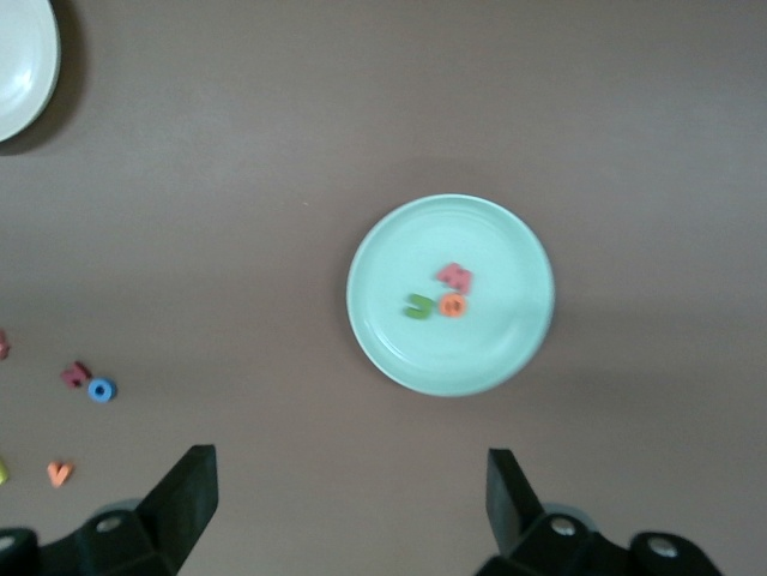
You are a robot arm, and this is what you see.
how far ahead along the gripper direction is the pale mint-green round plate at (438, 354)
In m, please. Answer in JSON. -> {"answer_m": 0.313}
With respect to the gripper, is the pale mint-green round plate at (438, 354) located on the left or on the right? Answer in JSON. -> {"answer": "right"}
